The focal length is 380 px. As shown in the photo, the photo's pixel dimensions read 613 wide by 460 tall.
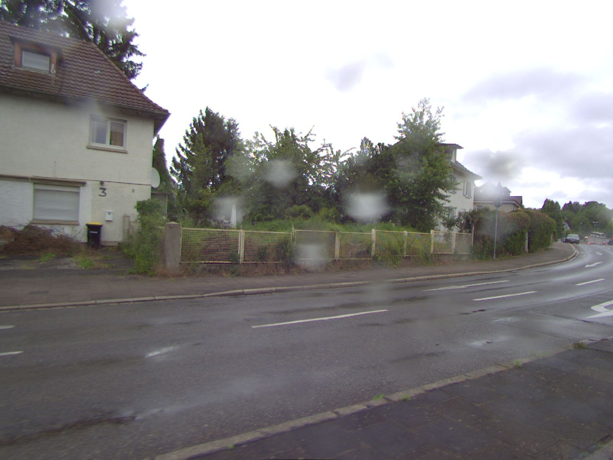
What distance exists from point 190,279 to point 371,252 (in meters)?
7.83

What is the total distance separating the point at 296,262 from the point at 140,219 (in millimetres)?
5575

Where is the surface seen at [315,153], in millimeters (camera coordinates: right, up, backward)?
(806, 6475, -33130)

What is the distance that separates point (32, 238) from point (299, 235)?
9.87 meters

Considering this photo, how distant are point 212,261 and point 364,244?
635cm

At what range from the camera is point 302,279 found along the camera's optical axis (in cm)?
1112

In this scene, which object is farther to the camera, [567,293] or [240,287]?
[240,287]

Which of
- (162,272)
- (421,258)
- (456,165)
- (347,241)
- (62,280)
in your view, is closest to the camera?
(62,280)

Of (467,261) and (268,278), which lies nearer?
(268,278)

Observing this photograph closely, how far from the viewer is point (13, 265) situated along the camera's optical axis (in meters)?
10.7

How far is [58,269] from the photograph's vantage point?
34.0 feet

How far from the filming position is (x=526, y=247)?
2672 centimetres

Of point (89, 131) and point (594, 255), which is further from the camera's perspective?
point (89, 131)

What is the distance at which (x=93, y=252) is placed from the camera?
1344 centimetres

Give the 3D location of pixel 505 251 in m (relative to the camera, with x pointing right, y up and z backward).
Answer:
(12.18, -1.25, -23.20)

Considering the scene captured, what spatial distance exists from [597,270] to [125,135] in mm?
16496

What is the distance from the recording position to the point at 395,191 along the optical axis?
816 inches

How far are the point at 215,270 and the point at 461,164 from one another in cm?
3105

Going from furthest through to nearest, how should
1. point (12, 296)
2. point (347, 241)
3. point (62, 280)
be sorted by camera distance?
point (347, 241)
point (62, 280)
point (12, 296)

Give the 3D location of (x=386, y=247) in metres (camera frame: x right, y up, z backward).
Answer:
(3.39, -0.70, -16.01)

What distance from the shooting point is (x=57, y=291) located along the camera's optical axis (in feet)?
26.6

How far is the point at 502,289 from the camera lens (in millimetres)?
10653

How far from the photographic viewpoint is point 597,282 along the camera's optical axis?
5.06 meters
